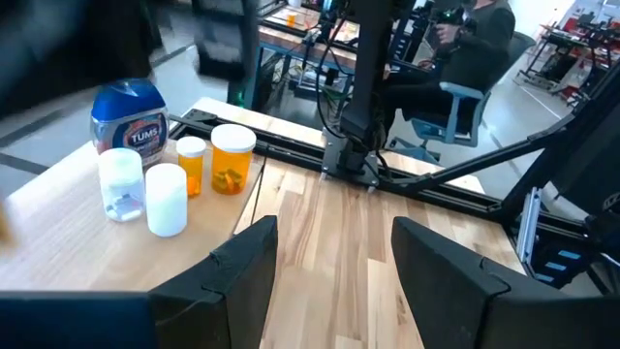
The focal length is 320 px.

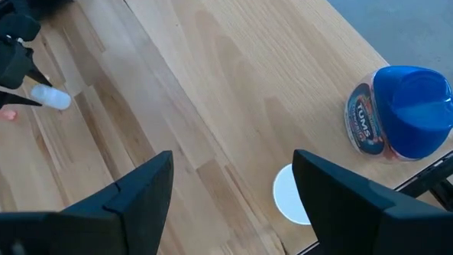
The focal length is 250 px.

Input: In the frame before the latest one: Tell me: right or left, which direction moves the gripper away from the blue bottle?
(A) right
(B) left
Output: (A)
